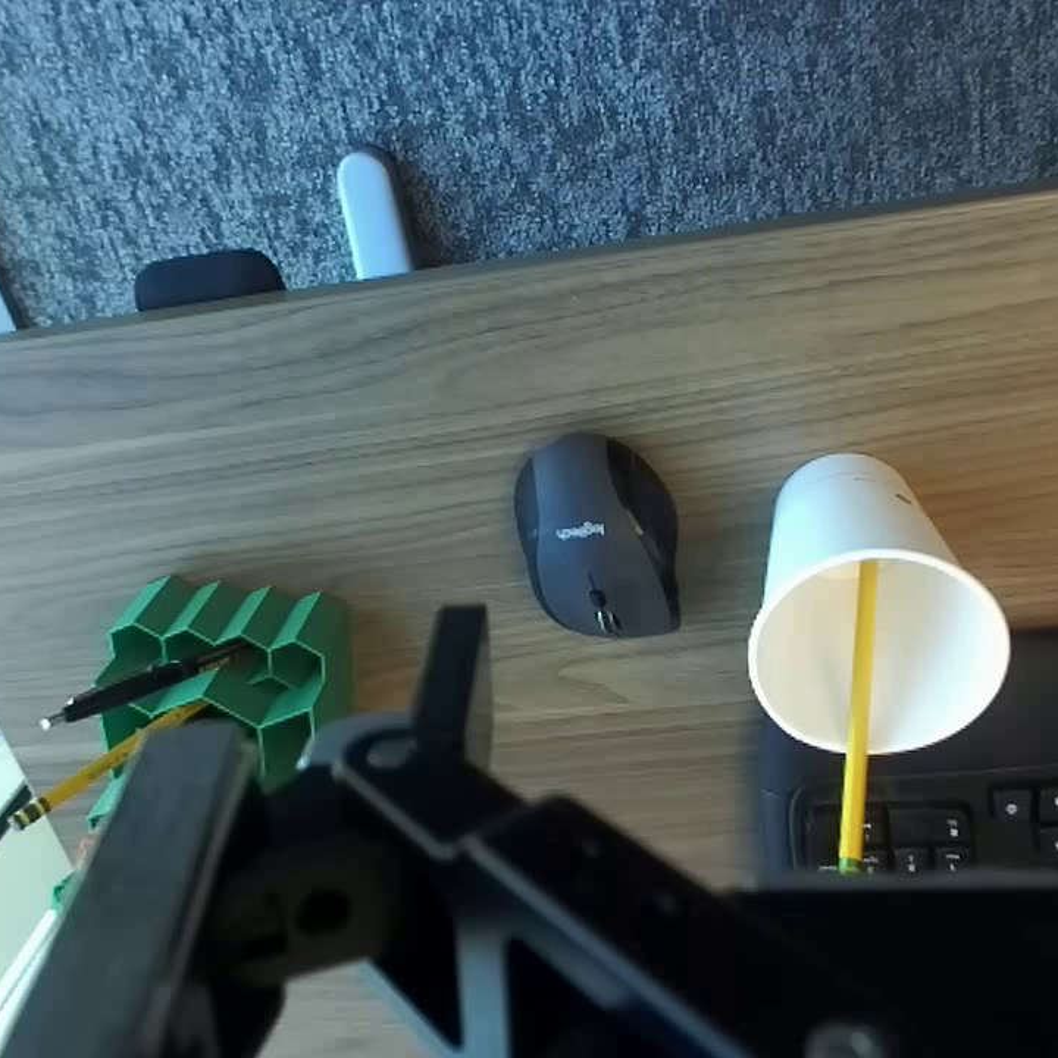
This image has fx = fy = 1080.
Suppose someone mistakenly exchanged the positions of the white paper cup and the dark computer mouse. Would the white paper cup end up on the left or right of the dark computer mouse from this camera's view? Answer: left
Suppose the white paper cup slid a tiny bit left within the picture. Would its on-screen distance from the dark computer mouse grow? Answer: no
